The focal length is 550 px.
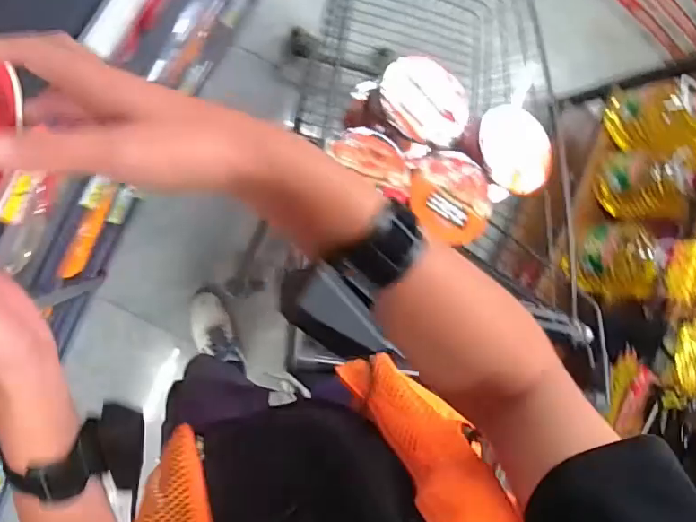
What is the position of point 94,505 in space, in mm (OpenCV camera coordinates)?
(-175, 169, 329)

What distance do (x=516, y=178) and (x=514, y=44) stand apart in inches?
12.77

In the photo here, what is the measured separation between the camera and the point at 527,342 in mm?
348

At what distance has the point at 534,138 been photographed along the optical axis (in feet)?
2.958

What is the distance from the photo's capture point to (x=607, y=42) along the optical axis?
1.681 m

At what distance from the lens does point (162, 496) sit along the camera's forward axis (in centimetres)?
41.3

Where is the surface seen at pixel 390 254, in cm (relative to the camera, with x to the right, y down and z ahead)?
(2.4, -0.4, 31.0)

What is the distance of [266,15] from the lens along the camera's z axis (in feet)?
4.875

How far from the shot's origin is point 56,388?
11.84 inches

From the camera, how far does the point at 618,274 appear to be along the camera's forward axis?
1163 millimetres

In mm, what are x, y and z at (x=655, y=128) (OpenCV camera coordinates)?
(733, -338, 1134)

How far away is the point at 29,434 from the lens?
0.281m

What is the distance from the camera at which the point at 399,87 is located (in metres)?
0.821
